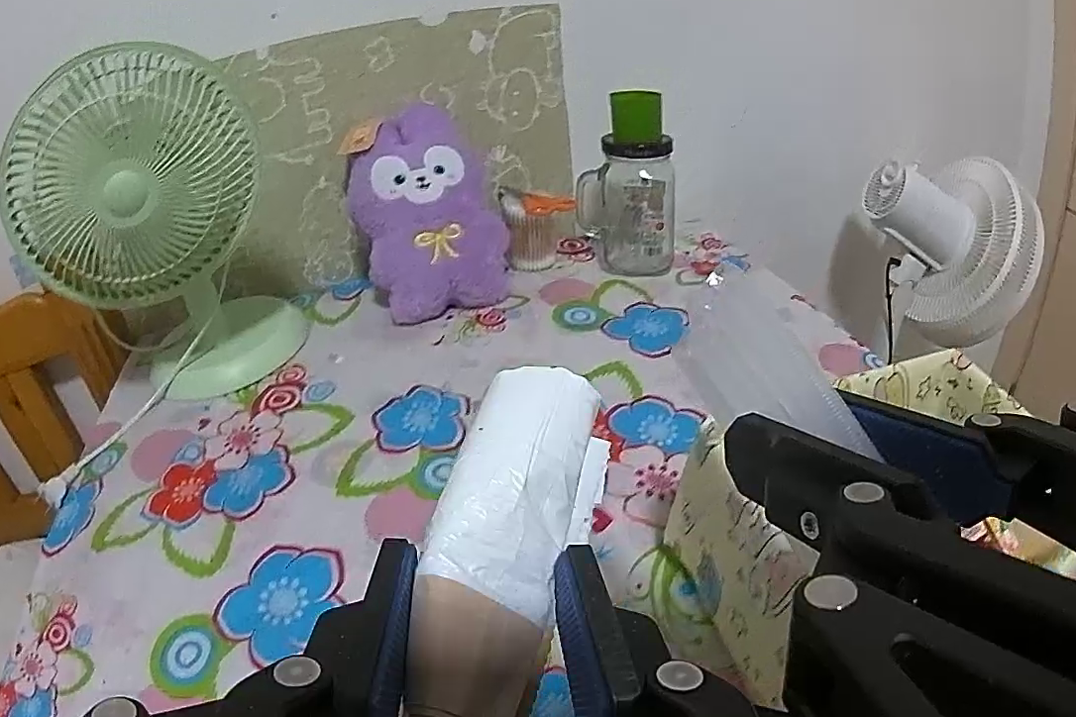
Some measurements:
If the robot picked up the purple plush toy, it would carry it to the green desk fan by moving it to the left in the frame.
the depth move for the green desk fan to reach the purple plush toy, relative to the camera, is farther
